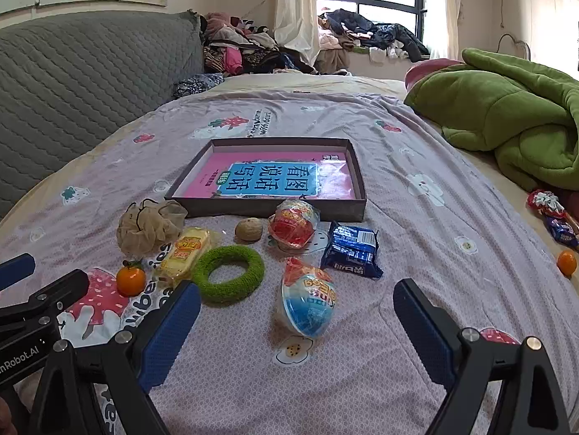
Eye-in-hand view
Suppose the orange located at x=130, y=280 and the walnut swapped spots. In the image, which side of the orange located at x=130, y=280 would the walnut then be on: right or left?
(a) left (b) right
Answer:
(a)
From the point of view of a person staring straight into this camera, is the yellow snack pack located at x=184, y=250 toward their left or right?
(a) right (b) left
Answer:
(a)
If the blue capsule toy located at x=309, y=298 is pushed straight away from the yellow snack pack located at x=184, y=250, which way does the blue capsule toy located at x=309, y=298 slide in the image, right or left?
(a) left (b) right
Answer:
(b)
